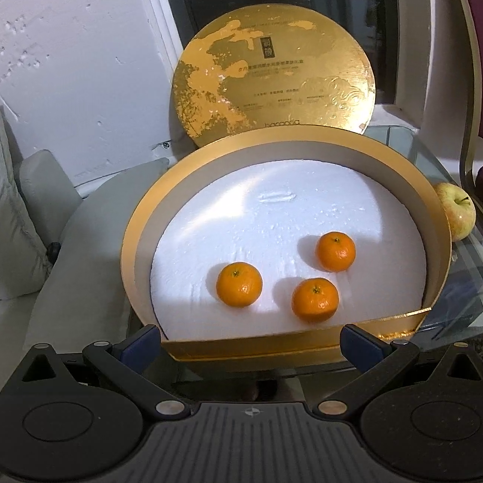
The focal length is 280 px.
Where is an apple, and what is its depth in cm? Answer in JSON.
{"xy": [458, 205], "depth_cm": 26.8}
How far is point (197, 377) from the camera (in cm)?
27.9
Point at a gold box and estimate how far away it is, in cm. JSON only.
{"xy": [364, 155], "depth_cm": 35.9}
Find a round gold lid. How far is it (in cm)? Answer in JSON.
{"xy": [263, 65], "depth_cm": 39.7}
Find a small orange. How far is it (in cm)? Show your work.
Location: (240, 280)
Edges: (216, 284), (262, 284)
Size in the image = 262 - 216 = 46 px
True size ≈ 4.7 cm
Depth = focal length · true size / size in the image = 280 · 4.7 / 46 = 28.6 cm
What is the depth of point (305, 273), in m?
0.30
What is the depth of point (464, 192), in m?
0.28
